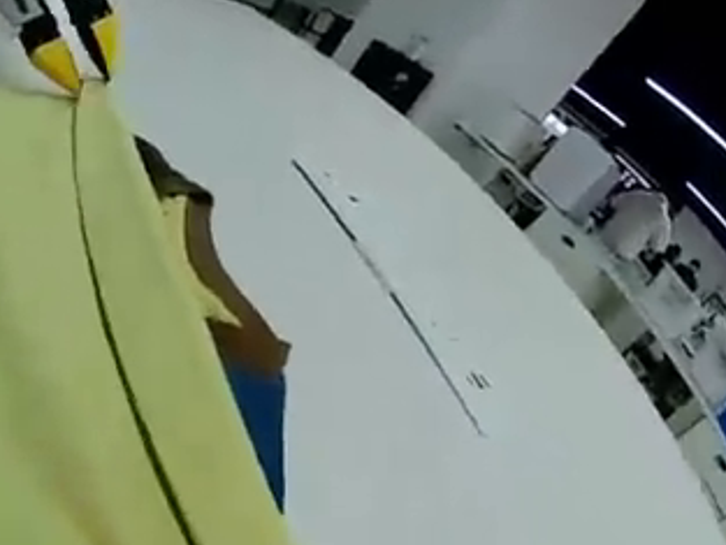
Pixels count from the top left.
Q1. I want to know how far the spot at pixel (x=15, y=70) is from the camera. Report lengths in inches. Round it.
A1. ~12 inches.

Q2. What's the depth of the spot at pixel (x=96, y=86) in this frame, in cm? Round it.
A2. ~28 centimeters.

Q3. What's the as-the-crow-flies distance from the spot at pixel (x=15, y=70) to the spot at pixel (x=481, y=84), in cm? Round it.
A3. ~277 centimeters.

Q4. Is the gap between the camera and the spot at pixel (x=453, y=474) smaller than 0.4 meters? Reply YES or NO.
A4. YES.

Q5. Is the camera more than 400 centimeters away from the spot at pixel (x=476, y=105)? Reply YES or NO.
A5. NO.

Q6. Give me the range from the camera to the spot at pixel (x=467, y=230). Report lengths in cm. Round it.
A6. ~61 centimeters.

